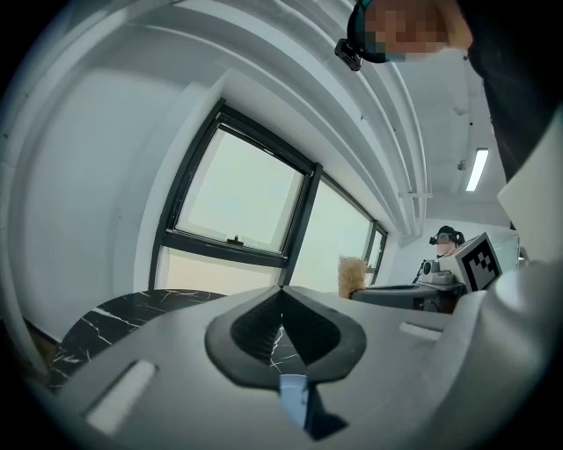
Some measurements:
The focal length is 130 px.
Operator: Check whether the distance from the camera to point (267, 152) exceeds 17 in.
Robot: Yep
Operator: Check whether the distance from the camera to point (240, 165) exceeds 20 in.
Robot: Yep
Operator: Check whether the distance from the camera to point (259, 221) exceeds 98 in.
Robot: Nope
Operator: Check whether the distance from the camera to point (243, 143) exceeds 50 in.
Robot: Nope
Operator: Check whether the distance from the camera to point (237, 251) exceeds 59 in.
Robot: Nope
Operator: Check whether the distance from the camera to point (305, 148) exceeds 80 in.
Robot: Nope
